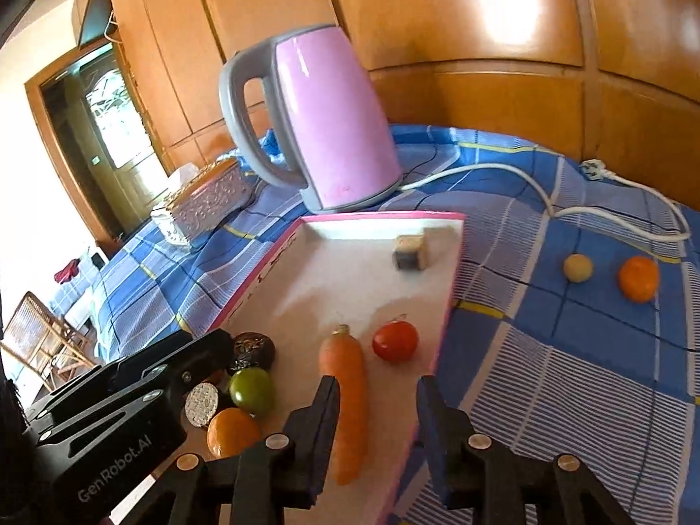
To start with the leftmost of the two items in the image, which should the arm pick up, the red tomato seen at (394, 342) or the small yellowish fruit seen at (577, 267)?
[a] the small yellowish fruit [b] the red tomato
[b] the red tomato
In a pixel editor, which arrow, right or left, would you hold to drag a marker placed on the red tomato seen at (394, 342) over to the small yellowish fruit seen at (577, 267)?
[a] left [b] right
[b] right
